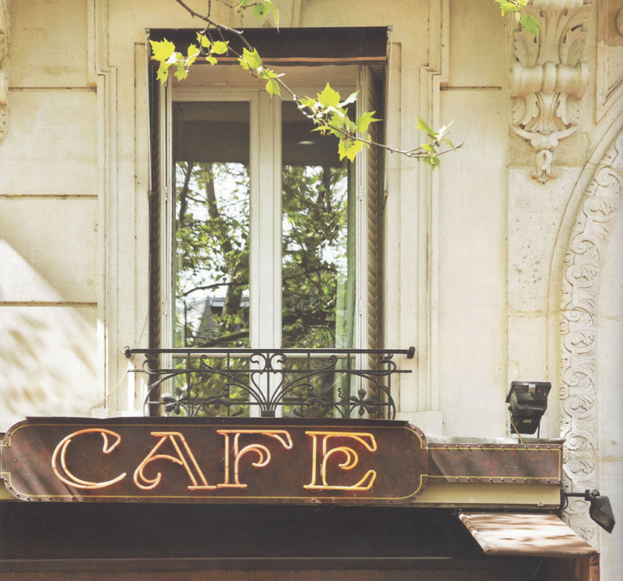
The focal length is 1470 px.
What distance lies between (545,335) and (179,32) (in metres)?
3.52

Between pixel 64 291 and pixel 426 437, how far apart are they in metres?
2.98

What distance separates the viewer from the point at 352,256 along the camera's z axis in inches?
449

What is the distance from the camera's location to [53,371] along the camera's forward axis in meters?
11.0

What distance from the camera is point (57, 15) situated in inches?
445

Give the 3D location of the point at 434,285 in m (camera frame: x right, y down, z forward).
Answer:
(0.91, -0.04, 10.87)

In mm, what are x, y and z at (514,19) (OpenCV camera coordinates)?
(1493, -1987, 10781)

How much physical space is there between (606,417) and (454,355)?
1.19 m

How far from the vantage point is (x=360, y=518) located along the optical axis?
11.2 m

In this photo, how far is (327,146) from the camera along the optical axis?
11.7 m

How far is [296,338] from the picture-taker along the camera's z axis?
11.4m

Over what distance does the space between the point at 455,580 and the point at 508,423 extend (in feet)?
4.05

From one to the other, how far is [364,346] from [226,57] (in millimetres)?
2389

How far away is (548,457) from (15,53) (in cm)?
505

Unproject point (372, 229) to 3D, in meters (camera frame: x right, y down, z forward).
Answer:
(0.47, -0.48, 11.37)

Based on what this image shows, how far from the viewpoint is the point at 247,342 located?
11.5 metres

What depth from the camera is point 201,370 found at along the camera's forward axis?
33.9 ft

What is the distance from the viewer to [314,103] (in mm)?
8312
